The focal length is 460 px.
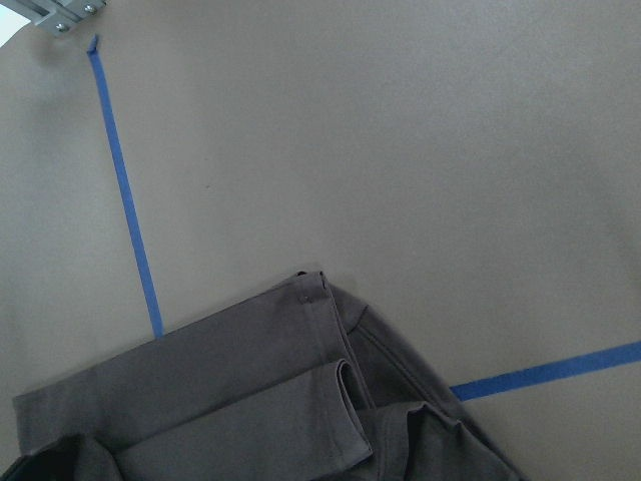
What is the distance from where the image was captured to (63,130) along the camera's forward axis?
40.9 centimetres

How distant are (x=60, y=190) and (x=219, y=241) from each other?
6.68 inches

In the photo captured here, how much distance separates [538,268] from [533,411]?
0.271ft

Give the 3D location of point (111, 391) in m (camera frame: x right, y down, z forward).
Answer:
(-0.168, 0.122, 0.370)

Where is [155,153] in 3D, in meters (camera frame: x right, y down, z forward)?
(-0.134, -0.069, 0.373)

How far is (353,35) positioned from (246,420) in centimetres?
27.5

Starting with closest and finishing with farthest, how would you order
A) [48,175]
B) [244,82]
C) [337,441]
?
[337,441]
[244,82]
[48,175]

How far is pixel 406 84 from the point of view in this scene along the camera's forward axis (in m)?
0.31

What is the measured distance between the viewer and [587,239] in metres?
0.26

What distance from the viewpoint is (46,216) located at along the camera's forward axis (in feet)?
1.34

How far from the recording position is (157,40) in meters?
0.38

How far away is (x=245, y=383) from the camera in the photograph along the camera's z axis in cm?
33.1

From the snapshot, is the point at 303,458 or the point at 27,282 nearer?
the point at 303,458

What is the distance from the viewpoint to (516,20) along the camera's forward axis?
28.5cm

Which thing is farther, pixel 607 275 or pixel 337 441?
pixel 337 441

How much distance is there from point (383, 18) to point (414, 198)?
0.13 metres

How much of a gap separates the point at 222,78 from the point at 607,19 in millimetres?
258

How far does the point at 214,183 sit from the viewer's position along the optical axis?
0.35 metres

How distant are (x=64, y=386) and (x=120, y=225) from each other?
143mm

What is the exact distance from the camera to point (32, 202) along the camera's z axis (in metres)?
0.42

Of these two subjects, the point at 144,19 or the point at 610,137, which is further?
the point at 144,19

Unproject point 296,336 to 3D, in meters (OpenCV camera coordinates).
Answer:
(-0.017, 0.067, 0.319)

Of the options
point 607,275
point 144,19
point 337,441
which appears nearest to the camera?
point 607,275
